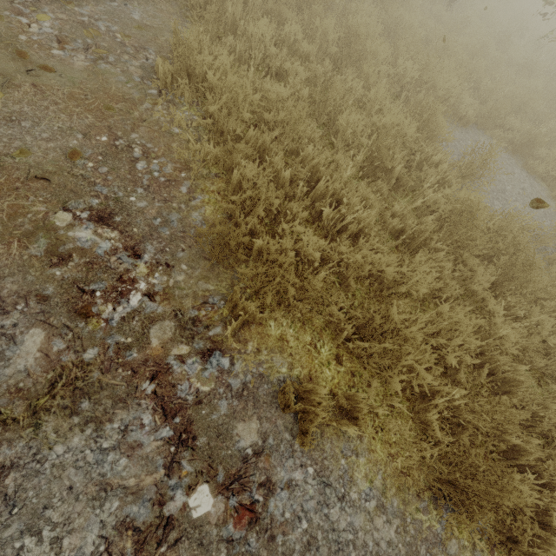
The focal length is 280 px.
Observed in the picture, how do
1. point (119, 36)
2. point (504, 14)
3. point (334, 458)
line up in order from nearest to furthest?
1. point (334, 458)
2. point (119, 36)
3. point (504, 14)

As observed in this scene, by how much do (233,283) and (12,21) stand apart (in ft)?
11.6

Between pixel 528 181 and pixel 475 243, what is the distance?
440 centimetres

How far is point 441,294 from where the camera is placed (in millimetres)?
3016

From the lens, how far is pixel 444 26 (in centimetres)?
799

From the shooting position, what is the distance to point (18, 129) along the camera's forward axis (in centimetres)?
234

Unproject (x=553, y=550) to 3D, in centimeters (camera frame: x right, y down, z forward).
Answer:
(211, 208, 212)

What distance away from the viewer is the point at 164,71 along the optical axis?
10.0 ft

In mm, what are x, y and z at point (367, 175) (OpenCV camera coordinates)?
(1204, -1379, 3723)

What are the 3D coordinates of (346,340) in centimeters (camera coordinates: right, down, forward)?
(63, 58, 258)

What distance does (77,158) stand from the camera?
240 centimetres

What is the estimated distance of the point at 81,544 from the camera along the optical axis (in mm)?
1469

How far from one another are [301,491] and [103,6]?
5.56 metres

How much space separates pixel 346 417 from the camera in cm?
229

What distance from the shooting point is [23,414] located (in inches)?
63.1

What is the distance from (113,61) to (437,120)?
4403 millimetres

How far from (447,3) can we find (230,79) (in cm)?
1015

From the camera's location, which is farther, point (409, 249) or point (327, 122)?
point (327, 122)

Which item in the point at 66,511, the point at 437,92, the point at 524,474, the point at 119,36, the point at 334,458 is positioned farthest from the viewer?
the point at 437,92

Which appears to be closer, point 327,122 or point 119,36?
point 119,36

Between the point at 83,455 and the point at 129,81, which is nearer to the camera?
the point at 83,455

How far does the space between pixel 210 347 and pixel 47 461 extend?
42.7 inches

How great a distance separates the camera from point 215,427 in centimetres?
192
